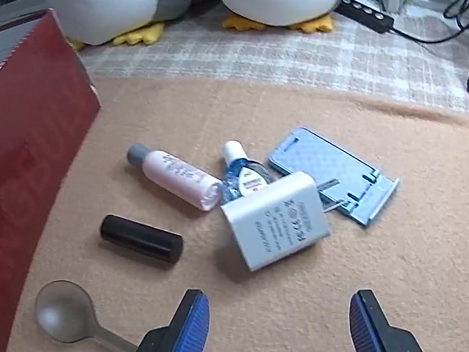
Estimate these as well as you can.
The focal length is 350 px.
Question: For my lab report, what is the width of the white charger?
Answer: approx. 5 cm

Question: Find the depth of the white charger.
Answer: approx. 18 cm

Question: How far off is the black cylinder at pixel column 153, row 243 from whoever took this picture?
Answer: approx. 19 cm

